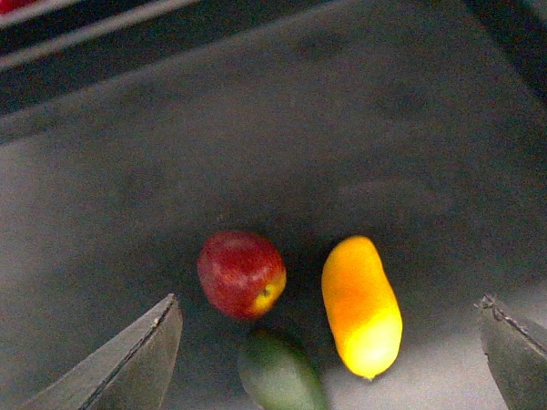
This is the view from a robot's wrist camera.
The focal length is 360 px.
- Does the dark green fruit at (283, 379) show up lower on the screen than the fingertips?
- Yes
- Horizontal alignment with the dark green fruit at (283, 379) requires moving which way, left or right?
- Left
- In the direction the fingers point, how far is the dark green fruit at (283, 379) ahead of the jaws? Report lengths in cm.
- 9.1 cm
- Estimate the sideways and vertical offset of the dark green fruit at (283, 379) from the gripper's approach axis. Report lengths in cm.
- 1.4 cm left / 15.6 cm down
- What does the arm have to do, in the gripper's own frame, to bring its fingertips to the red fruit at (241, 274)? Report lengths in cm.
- 4.6 cm left / 10.3 cm down / 14.4 cm forward
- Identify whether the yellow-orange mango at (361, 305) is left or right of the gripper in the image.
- Right
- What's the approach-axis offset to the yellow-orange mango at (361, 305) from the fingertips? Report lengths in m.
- 0.122 m
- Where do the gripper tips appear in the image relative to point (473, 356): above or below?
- Above
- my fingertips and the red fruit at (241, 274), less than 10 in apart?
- Yes
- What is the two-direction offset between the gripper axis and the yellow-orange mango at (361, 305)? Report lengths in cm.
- 4.3 cm right / 11.4 cm down
